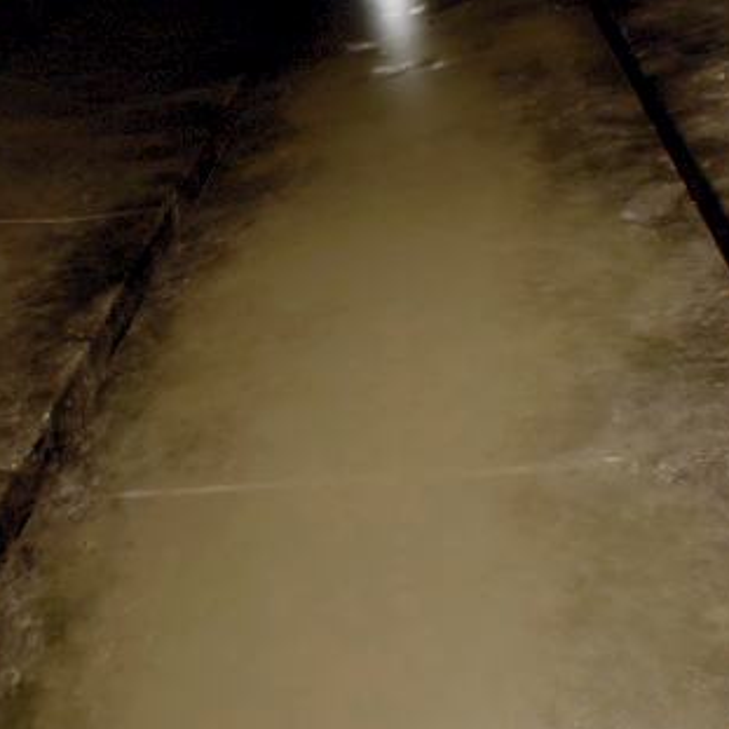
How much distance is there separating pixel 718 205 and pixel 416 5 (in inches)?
119

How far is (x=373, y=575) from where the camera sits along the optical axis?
1.43 metres

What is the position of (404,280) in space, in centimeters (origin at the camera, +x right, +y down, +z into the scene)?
(10, -24, 217)

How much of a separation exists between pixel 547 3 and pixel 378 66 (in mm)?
901

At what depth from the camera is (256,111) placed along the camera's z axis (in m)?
3.60

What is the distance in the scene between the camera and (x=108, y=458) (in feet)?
6.03

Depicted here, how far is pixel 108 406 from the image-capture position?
200 cm

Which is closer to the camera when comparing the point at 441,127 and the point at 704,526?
the point at 704,526

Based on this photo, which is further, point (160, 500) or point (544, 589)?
point (160, 500)

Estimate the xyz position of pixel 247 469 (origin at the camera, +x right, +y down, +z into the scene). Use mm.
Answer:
(-277, 239, 1706)

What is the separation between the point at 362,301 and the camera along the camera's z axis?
2.13 m

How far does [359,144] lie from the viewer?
118 inches

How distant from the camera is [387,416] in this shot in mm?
1748

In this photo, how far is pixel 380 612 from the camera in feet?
4.48

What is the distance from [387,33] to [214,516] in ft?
10.7

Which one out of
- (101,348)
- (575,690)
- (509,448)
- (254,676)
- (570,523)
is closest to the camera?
(575,690)

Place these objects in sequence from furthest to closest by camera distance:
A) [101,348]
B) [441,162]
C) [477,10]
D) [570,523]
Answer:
[477,10], [441,162], [101,348], [570,523]

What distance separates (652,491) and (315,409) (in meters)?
0.75

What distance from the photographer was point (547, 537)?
1.42m

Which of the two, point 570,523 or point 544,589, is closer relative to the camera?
point 544,589

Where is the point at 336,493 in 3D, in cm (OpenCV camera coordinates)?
(-7, 27, 160)

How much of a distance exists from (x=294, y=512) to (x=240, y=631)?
280 mm

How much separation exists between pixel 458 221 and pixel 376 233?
0.26 meters
